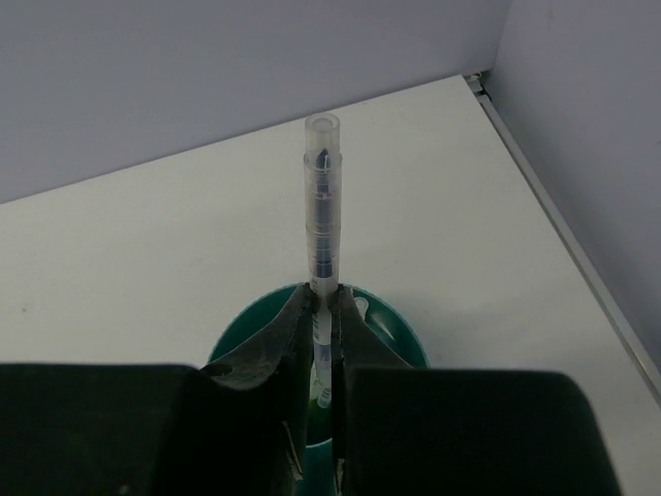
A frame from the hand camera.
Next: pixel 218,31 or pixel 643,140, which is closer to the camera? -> pixel 643,140
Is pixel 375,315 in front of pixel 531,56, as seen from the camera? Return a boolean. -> true
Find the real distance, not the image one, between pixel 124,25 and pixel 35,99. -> Roughly 11.9 cm in a straight line.
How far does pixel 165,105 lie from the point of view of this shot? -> Maybe 42.0 cm.
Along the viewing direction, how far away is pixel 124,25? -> Looks like 34.1 cm.
